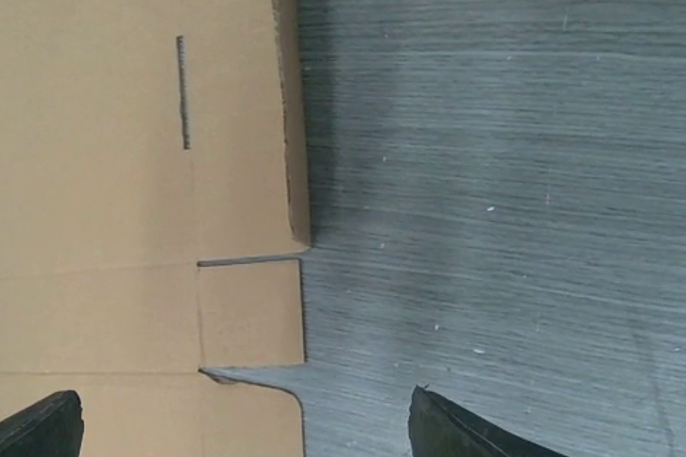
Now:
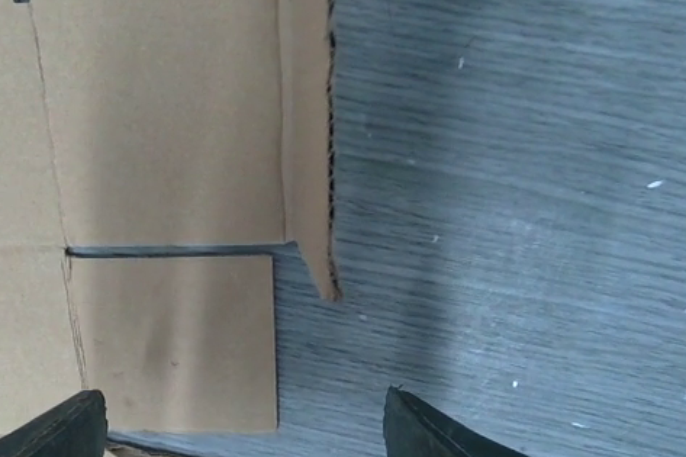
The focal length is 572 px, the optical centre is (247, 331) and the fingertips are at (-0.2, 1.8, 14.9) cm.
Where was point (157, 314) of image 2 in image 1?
[240, 296]
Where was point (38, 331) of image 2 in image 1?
[180, 309]
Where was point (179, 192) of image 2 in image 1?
[252, 229]
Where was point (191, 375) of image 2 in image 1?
[256, 331]
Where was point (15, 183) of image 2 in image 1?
[176, 231]
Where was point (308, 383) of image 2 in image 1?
[321, 333]
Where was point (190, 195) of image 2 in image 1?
[257, 230]
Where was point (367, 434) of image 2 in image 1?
[356, 364]
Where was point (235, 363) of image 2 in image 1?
[279, 322]
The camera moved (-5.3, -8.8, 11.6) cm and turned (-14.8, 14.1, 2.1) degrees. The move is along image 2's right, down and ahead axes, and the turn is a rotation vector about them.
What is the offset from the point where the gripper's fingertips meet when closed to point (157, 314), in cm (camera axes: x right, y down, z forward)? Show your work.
Match in image 1: (240, 296)
Lens distortion: small
Without the rotation = (240, 296) rotated by (14.8, -14.1, -2.1) degrees = (87, 140)
Parallax in y = 140 − 314 = -174 px
Pixels from centre = 140 − 331 = -191 px
Depth = (focal length × move down − pixels from centre × move ahead) / parallax = (572 × (-8.8) − (-191) × 11.6) / (-174) = (-5033.6 − (-2215.6)) / (-174) = -2818 / (-174) = 16.2 cm
Right of the camera = (x − centre x) × depth / focal length = (157 − 247) × 16.2 / 572 = -2.5 cm
Down from the camera = (y − centre y) × depth / focal length = (314 − 331) × 16.2 / 572 = -0.5 cm
From the fingertips = (right, down, depth) − fingertips = (-2.5, -0.5, 16.2) − (-0.2, 1.8, 14.9) = (-2.3, -2.3, 1.3) cm
Between the fingers? no
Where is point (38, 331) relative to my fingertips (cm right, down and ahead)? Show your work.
Match in image 1: (180, 309)
Lens distortion: small
Without the rotation = (180, 309) rotated by (14.8, -14.1, -2.1) degrees = (19, 154)
Parallax in y = 154 − 331 = -177 px
Pixels from centre = 154 − 331 = -177 px
Depth = (focal length × move down − pixels from centre × move ahead) / parallax = (572 × (-8.8) − (-177) × 11.6) / (-177) = (-5033.6 − (-2053.2)) / (-177) = -2980.4 / (-177) = 16.8 cm
Right of the camera = (x − centre x) × depth / focal length = (38 − 247) × 16.8 / 572 = -6.1 cm
Down from the camera = (y − centre y) × depth / focal length = (331 − 331) × 16.8 / 572 = 0.0 cm
From the fingertips = (right, down, depth) − fingertips = (-6.1, 0.0, 16.8) − (-0.2, 1.8, 14.9) = (-5.9, -1.8, 1.9) cm
Between the fingers? no
